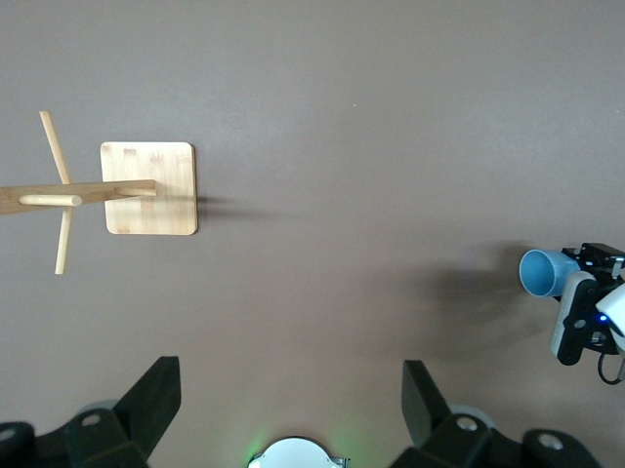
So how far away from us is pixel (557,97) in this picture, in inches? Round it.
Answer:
24 inches
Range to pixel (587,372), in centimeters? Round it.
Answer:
70 centimeters
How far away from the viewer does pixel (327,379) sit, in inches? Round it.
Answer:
28 inches
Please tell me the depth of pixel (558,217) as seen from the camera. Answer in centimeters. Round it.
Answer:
65 centimeters
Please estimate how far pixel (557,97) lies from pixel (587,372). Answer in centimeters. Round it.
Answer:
50 centimeters
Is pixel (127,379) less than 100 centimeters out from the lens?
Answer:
Yes
